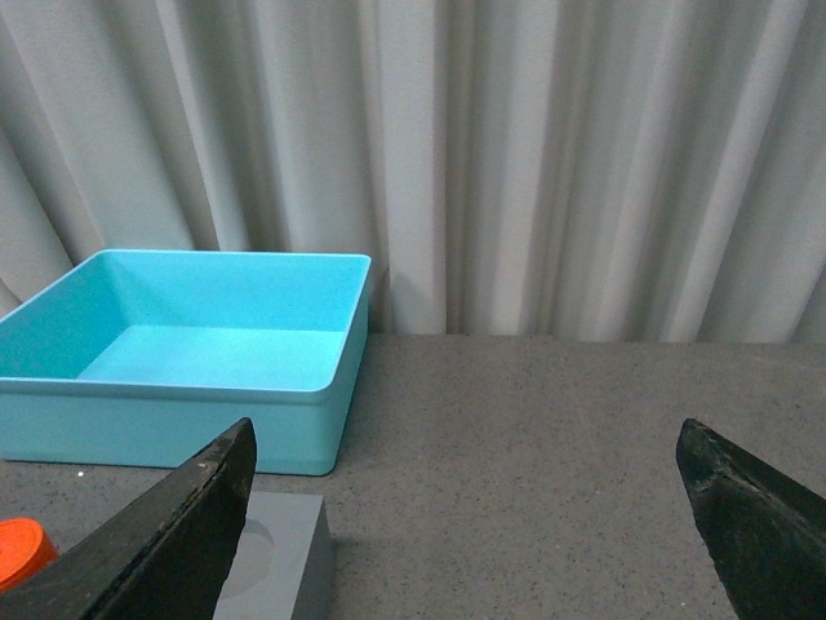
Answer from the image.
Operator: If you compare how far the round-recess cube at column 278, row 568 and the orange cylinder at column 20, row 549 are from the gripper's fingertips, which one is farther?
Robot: the orange cylinder
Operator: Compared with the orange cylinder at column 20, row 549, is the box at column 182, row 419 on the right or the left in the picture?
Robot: right
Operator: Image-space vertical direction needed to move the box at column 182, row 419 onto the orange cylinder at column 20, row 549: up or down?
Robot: down
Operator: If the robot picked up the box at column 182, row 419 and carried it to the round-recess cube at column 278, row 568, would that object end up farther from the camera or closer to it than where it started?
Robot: closer
